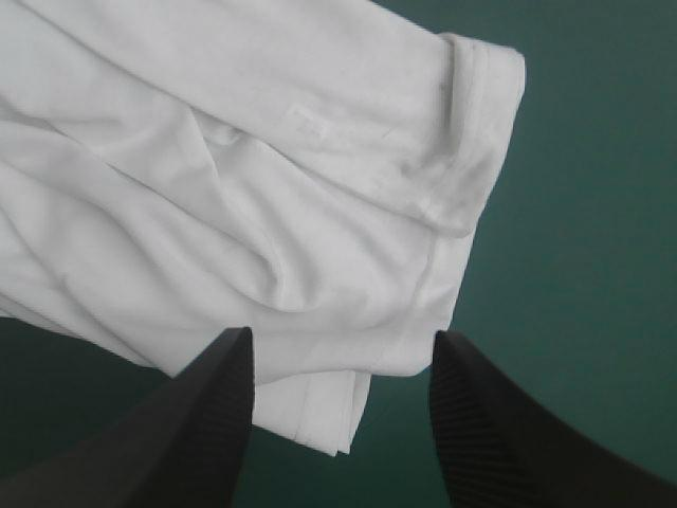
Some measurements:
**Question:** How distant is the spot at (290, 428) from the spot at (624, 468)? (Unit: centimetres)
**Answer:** 21.4 centimetres

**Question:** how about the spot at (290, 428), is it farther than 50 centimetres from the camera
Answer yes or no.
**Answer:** No

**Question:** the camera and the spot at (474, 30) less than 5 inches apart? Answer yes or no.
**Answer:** No

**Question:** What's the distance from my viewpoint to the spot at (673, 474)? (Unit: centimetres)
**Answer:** 31.0 centimetres

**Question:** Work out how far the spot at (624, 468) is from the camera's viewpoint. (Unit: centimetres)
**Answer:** 7.0 centimetres

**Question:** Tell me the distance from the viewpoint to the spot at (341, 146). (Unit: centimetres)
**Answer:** 24.5 centimetres

